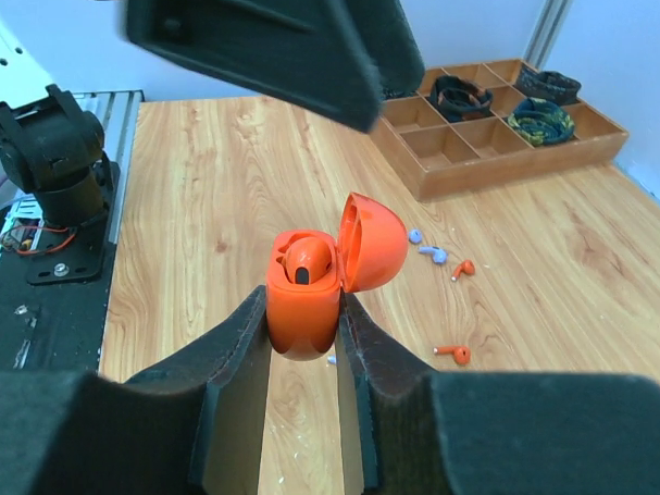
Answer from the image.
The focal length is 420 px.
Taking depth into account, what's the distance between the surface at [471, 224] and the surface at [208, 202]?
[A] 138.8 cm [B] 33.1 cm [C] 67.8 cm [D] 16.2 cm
[B] 33.1 cm
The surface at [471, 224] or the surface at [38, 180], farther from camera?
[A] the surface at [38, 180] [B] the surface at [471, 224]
[B] the surface at [471, 224]
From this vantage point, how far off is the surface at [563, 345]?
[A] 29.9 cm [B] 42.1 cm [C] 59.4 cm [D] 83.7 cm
[B] 42.1 cm
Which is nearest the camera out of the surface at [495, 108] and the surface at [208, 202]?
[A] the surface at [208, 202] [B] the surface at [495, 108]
[A] the surface at [208, 202]
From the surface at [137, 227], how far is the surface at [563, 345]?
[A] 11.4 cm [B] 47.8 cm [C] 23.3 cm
[B] 47.8 cm
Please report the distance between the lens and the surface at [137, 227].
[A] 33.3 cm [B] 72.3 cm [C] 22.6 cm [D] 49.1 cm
[D] 49.1 cm
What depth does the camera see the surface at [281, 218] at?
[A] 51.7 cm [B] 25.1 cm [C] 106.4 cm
[A] 51.7 cm
